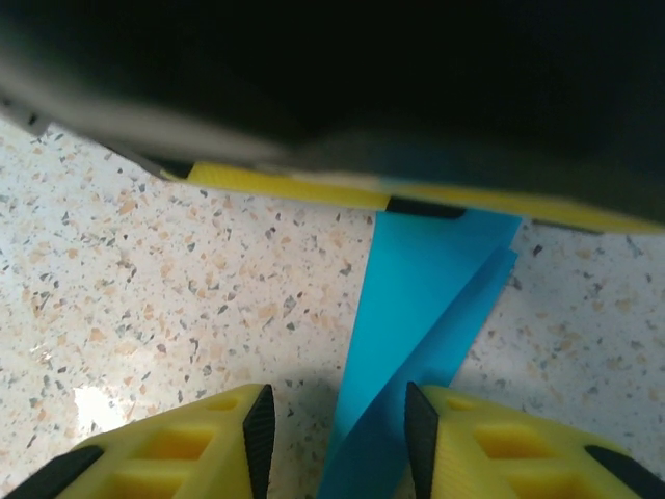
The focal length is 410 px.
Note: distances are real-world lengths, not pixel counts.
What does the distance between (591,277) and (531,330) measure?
2.3cm

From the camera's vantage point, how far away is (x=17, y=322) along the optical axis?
4.38 inches

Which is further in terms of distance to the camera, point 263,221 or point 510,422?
point 263,221

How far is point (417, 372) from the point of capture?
0.329 ft

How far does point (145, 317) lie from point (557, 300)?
0.363 ft

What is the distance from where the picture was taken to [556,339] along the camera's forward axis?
10.4 cm

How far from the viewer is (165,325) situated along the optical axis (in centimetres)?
10.9

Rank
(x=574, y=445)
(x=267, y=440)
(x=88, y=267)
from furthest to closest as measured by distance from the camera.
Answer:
1. (x=88, y=267)
2. (x=267, y=440)
3. (x=574, y=445)

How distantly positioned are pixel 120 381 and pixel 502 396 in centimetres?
9.8

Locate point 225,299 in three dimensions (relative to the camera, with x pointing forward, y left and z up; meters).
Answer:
(0.111, 0.029, -0.013)

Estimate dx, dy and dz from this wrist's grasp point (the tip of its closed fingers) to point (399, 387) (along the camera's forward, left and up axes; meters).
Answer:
(0.006, -0.015, 0.002)

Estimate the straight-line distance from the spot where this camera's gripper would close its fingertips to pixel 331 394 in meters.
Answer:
0.009

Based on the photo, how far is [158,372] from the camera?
0.10 metres

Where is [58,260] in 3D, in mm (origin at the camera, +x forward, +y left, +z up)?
(117, 80, -2)

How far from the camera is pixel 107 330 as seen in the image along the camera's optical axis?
0.11 m

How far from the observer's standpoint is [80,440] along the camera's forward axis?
0.331 feet

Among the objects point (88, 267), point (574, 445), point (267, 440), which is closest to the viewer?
point (574, 445)

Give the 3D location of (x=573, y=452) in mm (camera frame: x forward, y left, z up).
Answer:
(60, -36, -30)

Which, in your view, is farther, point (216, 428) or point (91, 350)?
point (91, 350)

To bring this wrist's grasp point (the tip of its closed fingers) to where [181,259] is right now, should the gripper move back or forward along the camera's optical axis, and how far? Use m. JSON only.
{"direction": "forward", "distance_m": 0.022}

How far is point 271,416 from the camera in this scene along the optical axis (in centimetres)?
9.6

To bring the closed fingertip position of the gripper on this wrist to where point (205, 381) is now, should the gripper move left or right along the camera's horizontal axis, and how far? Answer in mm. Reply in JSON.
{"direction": "left", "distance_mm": 35}

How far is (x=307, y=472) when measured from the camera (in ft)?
0.32

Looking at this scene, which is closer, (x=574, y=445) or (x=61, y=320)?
(x=574, y=445)

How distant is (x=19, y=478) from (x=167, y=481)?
2.78 inches

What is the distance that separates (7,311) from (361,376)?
10.0 centimetres

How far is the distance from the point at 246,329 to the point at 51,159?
85 mm
